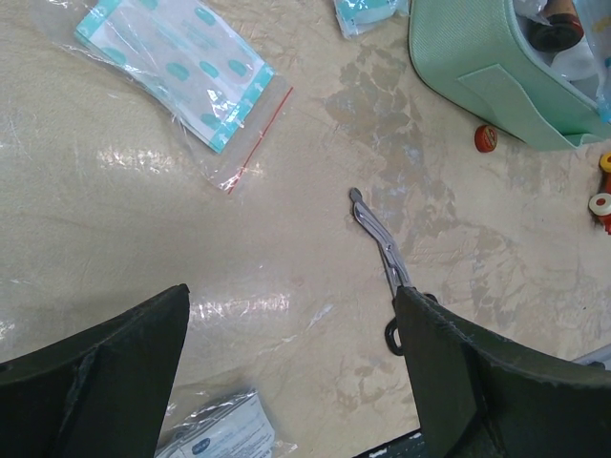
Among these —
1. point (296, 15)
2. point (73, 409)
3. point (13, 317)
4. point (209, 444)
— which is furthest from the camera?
point (296, 15)

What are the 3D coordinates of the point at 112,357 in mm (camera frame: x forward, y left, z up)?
(89, 48, -30)

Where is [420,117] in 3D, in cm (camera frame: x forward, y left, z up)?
(31.2, -9.1, 9.6)

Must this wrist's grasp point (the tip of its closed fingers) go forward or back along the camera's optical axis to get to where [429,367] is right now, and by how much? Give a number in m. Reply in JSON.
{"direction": "back", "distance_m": 0.039}

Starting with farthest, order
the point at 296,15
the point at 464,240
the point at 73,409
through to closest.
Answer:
1. the point at 464,240
2. the point at 296,15
3. the point at 73,409

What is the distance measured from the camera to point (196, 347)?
0.716 feet

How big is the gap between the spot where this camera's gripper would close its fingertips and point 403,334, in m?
0.046

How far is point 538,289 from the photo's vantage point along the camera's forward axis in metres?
0.425

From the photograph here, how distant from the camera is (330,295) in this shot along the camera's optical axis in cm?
26.9

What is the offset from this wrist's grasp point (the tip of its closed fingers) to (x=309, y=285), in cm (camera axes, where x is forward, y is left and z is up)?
(11.1, -0.7, -1.3)

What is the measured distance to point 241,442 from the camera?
0.723 ft

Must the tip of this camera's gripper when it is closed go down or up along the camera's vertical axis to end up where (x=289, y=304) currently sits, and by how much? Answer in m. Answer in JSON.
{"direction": "down", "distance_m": 0.025}

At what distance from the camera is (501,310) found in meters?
0.387

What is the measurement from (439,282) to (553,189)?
220 millimetres

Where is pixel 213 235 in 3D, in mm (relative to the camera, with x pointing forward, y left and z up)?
(221, 58, -2)

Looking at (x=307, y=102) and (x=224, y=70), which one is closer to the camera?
(x=224, y=70)

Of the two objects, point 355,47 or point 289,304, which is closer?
point 289,304

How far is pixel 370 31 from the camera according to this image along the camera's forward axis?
11.03 inches

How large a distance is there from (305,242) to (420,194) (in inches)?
4.69

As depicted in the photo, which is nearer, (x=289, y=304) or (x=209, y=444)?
(x=209, y=444)

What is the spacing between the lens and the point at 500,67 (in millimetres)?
262

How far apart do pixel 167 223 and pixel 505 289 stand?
34.4 cm

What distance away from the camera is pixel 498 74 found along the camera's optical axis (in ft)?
0.886

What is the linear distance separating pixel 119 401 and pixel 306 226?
0.176 meters

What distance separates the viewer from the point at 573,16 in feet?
1.137

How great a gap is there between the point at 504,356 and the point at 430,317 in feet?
0.099

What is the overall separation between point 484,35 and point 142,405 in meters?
0.286
